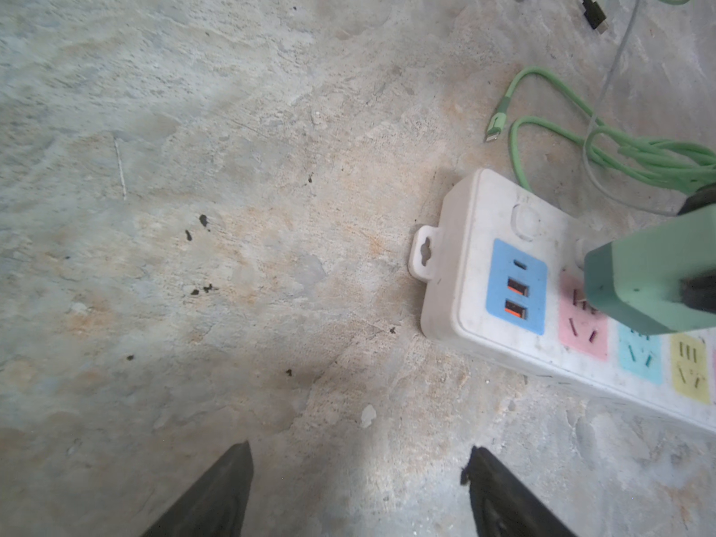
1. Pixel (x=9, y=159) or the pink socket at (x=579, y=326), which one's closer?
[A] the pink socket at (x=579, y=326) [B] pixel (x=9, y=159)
B
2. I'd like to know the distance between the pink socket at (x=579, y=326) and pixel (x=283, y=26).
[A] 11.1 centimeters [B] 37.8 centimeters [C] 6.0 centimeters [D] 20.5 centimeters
D
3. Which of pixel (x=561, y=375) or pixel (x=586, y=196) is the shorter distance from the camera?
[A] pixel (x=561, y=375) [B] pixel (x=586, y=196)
A
